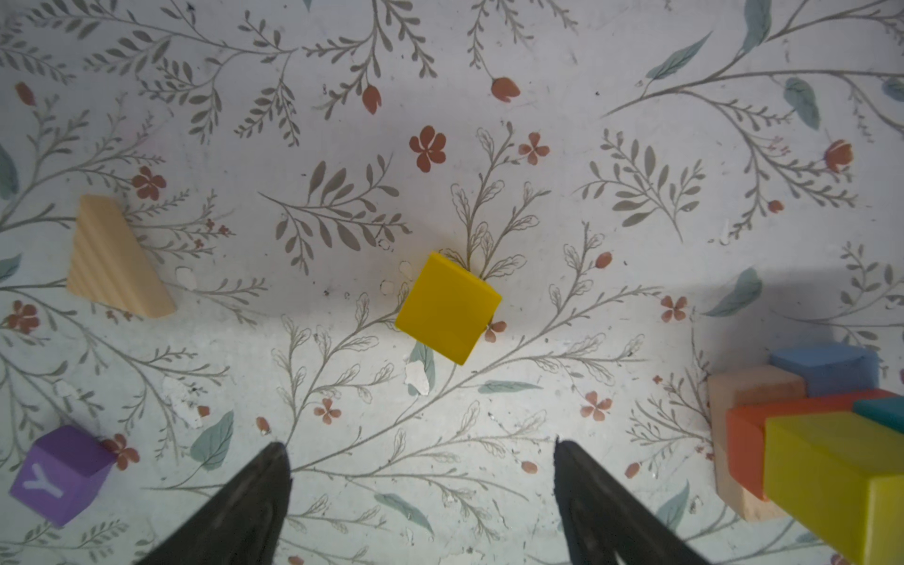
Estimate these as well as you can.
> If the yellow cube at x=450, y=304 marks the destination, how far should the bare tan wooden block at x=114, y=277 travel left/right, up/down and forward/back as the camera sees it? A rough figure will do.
right 142 mm; down 10 mm; back 19 mm
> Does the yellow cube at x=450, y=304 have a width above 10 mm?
yes
